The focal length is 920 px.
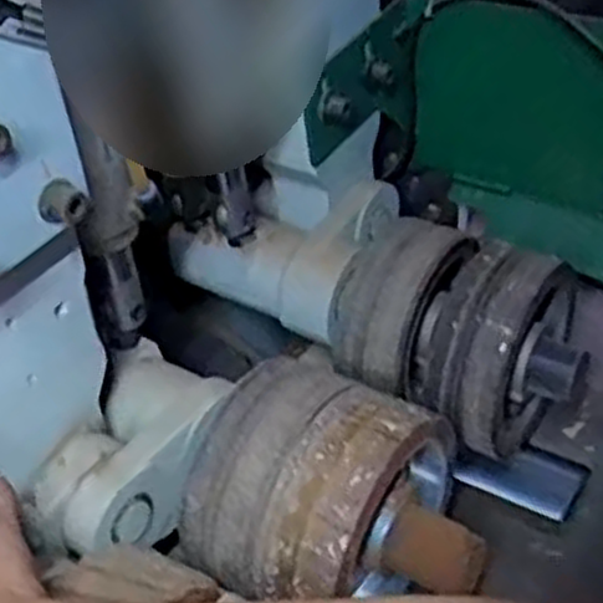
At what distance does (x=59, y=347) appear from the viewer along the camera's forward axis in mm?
499

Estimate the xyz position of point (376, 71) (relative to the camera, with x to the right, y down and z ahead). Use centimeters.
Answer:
(5.5, -17.0, 67.3)

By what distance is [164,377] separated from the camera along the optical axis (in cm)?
59.4

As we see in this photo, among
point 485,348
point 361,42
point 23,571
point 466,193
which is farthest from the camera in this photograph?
point 466,193

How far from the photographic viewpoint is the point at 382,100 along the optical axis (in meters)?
0.703

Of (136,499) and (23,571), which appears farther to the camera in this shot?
(136,499)

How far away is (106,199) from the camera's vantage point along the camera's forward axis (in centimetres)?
52.5

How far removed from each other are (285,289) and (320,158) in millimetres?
98

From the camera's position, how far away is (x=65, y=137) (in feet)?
1.395

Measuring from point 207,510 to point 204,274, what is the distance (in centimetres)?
25.2

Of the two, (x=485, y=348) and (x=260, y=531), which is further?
(x=485, y=348)

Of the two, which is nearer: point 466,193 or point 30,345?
point 30,345

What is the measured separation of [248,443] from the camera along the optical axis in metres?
0.499

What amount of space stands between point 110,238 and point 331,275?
6.83 inches

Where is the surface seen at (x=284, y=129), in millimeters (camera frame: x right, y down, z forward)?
(-12, -122, 649)

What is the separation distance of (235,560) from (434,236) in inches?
9.86

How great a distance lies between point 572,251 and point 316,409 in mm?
344

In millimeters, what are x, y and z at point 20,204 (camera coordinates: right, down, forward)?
(-127, -44, 412)

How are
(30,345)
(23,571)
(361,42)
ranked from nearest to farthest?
1. (23,571)
2. (30,345)
3. (361,42)

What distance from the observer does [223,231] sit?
682 mm

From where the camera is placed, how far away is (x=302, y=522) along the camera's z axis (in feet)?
1.550

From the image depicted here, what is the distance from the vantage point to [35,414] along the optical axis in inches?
19.62

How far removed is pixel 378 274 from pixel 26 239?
253 mm
